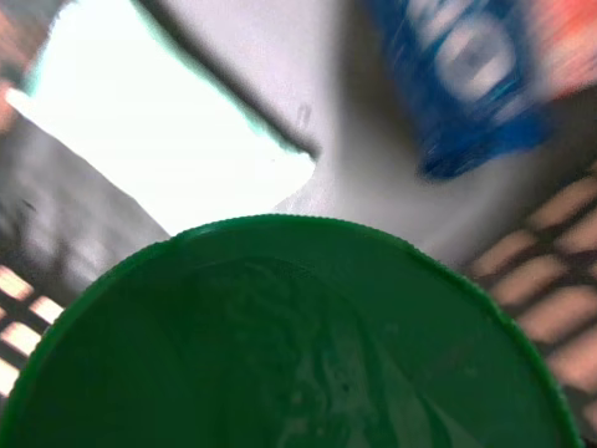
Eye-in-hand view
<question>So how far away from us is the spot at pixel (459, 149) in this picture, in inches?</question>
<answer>8.1 inches.</answer>
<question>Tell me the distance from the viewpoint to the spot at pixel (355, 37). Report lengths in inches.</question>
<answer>8.1 inches.</answer>
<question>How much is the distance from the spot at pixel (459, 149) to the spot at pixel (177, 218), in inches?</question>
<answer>6.4 inches.</answer>
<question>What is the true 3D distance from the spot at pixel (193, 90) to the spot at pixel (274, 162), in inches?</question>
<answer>2.3 inches.</answer>
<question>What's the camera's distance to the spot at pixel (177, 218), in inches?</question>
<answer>9.6 inches.</answer>
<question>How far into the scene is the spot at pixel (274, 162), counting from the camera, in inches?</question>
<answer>9.0 inches.</answer>
